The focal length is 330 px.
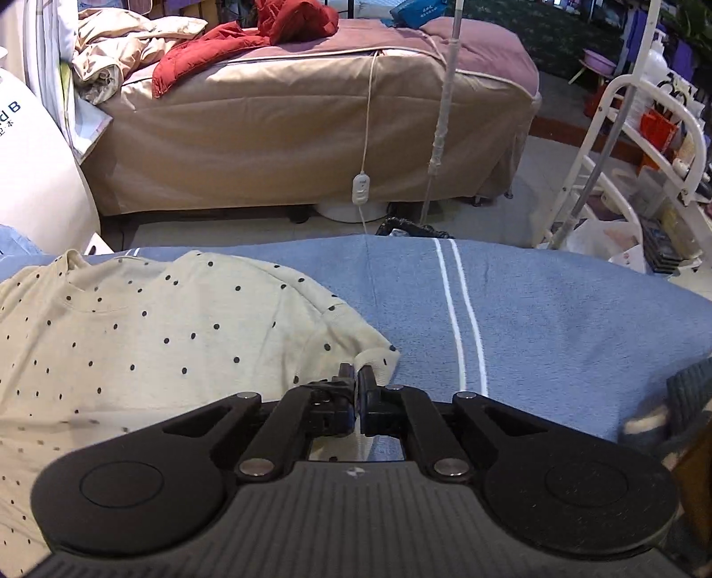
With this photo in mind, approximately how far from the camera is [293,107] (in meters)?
0.694

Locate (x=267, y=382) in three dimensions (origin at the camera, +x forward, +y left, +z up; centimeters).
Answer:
(18.6, 5.3, -5.3)

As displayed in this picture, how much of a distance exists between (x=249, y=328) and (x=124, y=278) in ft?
0.457

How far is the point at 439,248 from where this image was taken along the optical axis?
0.861 feet

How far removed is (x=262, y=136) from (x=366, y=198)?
340mm

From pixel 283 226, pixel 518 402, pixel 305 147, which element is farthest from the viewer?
pixel 283 226

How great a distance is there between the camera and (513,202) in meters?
1.220

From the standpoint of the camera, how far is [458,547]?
0.119ft

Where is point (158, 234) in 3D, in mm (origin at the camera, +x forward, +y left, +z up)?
(1078, 747, 216)

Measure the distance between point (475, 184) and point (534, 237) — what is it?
0.376m

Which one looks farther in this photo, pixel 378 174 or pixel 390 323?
pixel 378 174

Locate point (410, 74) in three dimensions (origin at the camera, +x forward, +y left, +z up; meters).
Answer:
(0.617, -0.120, 0.484)

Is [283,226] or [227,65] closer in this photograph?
[227,65]

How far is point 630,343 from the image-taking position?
0.183 metres

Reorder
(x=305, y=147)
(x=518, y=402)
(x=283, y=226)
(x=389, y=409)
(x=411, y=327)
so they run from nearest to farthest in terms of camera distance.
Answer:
(x=389, y=409)
(x=518, y=402)
(x=411, y=327)
(x=305, y=147)
(x=283, y=226)

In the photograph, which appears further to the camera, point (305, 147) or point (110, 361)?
point (305, 147)

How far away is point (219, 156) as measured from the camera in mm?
801

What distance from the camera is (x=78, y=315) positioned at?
214mm

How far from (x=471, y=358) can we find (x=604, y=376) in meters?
0.102

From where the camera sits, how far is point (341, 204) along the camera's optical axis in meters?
0.988

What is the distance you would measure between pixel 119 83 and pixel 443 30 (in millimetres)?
910

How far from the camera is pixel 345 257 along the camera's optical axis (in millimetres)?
262

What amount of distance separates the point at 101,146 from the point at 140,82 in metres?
0.259
